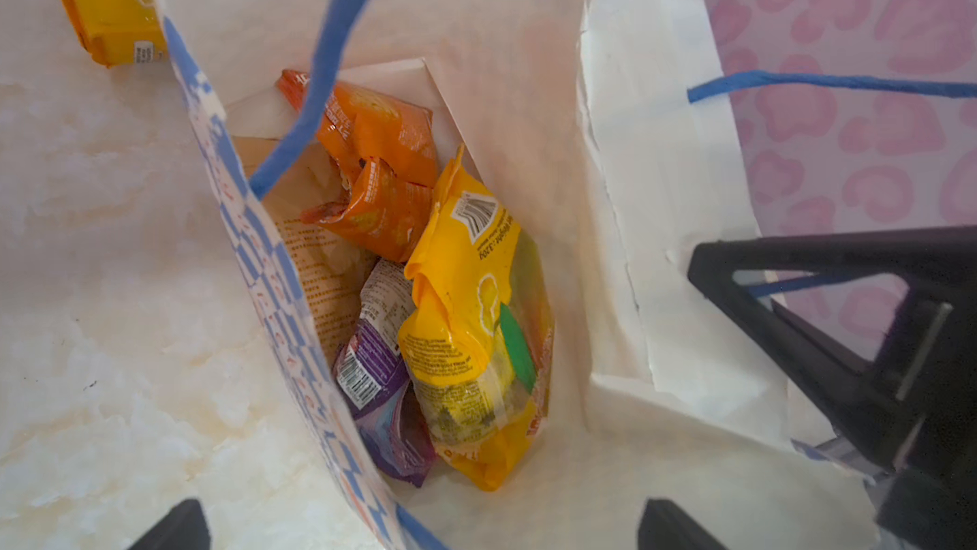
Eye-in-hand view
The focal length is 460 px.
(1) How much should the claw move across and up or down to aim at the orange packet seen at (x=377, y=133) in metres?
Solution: 0.024 to the left, 0.030 up
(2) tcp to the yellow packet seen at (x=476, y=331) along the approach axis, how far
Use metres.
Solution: 0.134
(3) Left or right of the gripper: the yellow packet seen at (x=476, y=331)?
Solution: right
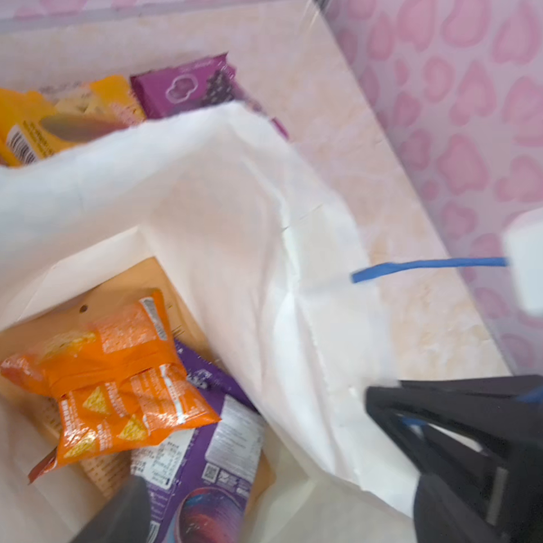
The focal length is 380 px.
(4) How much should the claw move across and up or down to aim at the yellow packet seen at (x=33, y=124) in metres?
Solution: 0.219 to the left, 0.054 up
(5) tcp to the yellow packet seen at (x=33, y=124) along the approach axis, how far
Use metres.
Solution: 0.307
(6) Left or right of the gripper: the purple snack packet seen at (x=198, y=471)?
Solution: left
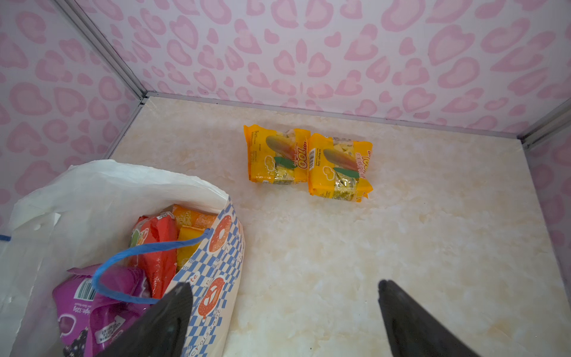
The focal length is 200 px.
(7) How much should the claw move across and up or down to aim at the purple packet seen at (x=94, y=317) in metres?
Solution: 0.210 to the left, 0.141 down
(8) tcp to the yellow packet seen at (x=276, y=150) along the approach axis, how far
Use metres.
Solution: 0.384
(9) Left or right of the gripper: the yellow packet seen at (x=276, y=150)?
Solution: left
